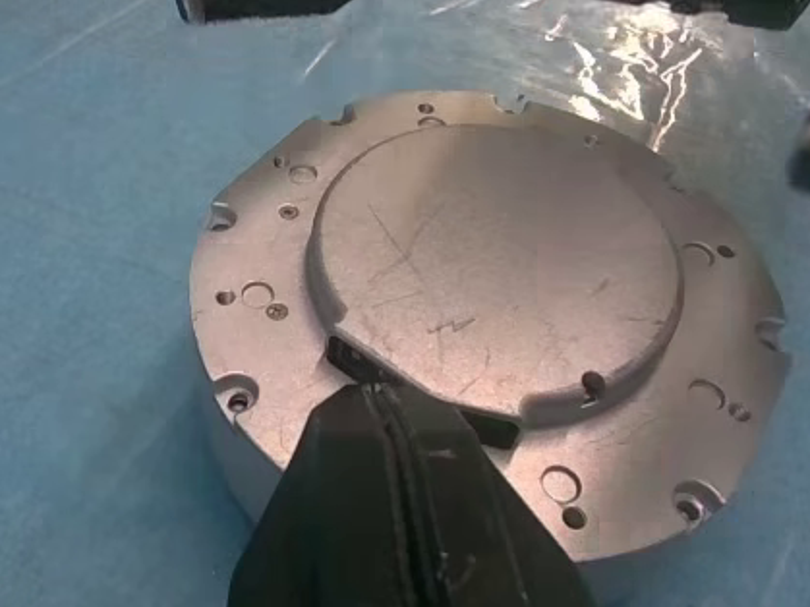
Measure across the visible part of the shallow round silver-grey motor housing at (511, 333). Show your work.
Real size ≈ 8.8 cm
Opposite edges: (191, 269), (780, 388)
Apparent size = √((780 − 191)² + (388 − 269)²) = 601 px
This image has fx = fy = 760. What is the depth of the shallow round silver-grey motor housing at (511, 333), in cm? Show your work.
Depth = focal length × real size / apparent size = 760 × 8.8 / 601 = 11.1 cm
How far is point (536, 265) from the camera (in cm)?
11.2
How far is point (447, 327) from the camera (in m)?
0.105
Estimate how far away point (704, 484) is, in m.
0.098
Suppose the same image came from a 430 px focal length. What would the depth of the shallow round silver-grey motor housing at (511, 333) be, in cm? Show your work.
Depth = focal length × real size / apparent size = 430 × 8.8 / 601 = 6.3 cm
